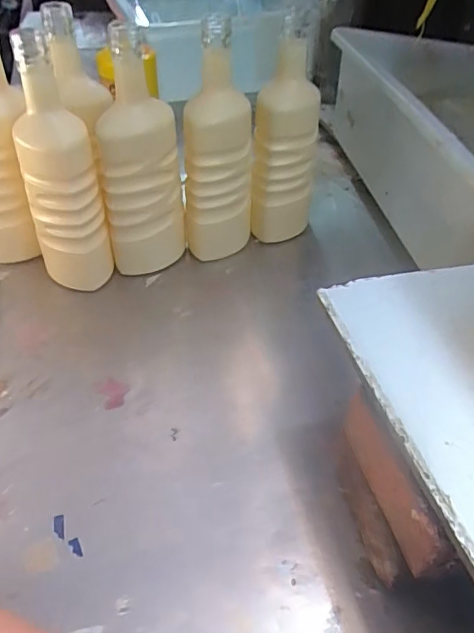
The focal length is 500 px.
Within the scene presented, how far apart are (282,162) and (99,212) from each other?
213 millimetres

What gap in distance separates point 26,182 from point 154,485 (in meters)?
0.308

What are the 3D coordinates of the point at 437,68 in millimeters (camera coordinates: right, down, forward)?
(303, -374, 757)

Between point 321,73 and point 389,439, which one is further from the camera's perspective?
point 321,73

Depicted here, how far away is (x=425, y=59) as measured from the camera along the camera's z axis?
74.0cm

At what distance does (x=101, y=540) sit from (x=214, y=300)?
28.4 cm

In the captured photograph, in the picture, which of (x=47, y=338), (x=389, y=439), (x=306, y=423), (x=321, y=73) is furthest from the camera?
(x=321, y=73)

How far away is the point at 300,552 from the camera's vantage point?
37.6 centimetres

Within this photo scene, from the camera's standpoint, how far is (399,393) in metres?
0.333

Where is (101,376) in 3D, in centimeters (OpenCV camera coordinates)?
(-13.2, 5.9, 48.9)

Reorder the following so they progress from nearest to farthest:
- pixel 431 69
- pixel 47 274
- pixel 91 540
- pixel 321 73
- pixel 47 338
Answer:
pixel 91 540
pixel 47 338
pixel 47 274
pixel 431 69
pixel 321 73

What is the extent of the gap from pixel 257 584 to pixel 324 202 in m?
0.534

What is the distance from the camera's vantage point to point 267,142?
0.552 m

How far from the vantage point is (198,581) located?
0.357m

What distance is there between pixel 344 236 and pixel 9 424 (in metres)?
0.482

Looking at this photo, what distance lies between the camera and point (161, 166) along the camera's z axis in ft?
1.731

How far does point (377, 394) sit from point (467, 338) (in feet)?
0.306

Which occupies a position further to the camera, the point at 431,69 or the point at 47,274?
the point at 431,69

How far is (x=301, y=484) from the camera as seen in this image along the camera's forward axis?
0.413 metres

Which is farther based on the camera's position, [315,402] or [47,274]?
[47,274]

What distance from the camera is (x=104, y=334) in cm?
53.6

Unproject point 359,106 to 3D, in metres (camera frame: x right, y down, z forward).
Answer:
(0.184, -0.315, 0.753)

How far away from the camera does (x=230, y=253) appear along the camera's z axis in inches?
25.32
